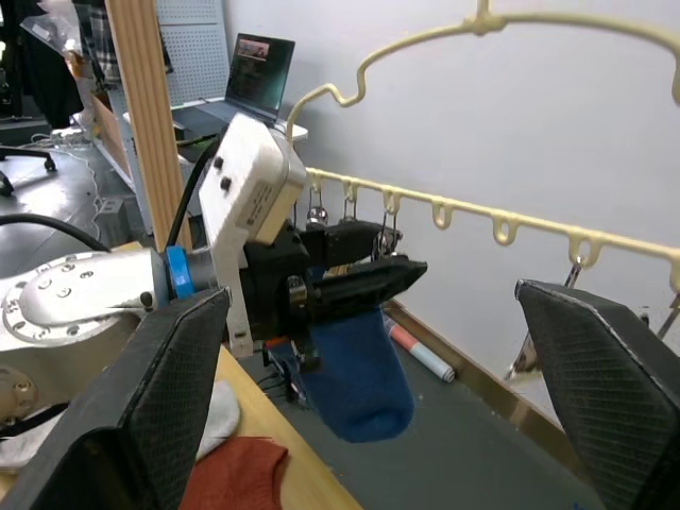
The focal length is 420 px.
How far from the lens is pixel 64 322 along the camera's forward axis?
0.175 meters

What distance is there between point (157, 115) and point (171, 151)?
0.153 ft

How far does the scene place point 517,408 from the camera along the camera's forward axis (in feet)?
3.552

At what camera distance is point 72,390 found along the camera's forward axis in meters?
0.185

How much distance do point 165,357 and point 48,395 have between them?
161 millimetres

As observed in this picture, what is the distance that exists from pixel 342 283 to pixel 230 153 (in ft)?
0.277

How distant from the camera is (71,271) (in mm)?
191

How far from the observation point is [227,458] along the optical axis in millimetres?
350

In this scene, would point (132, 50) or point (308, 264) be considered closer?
point (308, 264)

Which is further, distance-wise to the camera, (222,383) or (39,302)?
(222,383)

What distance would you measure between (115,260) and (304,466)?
9.84 inches

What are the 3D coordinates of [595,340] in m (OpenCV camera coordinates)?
(0.047, 0.016, 0.076)

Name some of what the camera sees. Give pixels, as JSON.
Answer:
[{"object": "blue sock", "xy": [360, 371]}]

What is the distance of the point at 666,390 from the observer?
0.197 ft

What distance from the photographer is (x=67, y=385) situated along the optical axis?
0.183m

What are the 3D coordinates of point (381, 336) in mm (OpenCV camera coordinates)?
(29, 58, 284)

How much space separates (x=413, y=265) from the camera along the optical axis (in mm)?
231

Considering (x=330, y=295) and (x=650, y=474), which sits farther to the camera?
(x=330, y=295)
